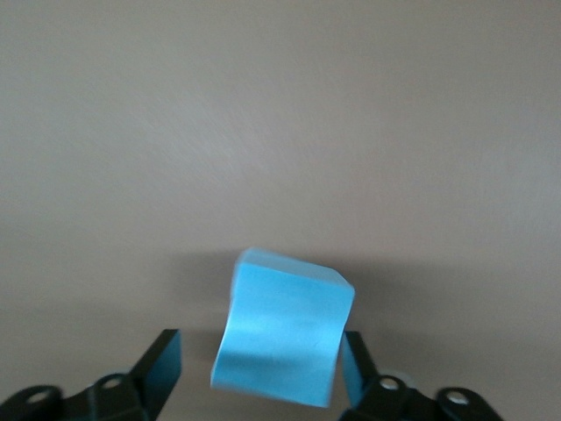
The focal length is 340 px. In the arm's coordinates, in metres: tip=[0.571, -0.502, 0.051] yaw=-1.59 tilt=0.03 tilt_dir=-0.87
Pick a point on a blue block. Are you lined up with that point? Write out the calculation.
Blue block: at (281, 329)
Where the gripper would land: (261, 342)
Error right in the image: about 0.010 m
Error up in the image: about 0.009 m
Image right, in the arm's axes = (cos(yaw), sin(yaw)) = (cos(-1.59), sin(-1.59)) = (-0.019, -1.000)
Image up, in the arm's axes = (-sin(yaw), cos(yaw)) = (1.000, -0.019)
Move = error right * image right + error up * image up = 0.010 * (-0.019, -1.000) + 0.009 * (1.000, -0.019) = (0.009, -0.010) m
Goal = tip + move = (0.571, -0.502) + (0.009, -0.010) = (0.580, -0.512) m
Distance to move = sqrt(0.009^2 + (-0.010)^2) = 0.013 m
Lined up (within 0.02 m)? 0.013 < 0.02, so yes
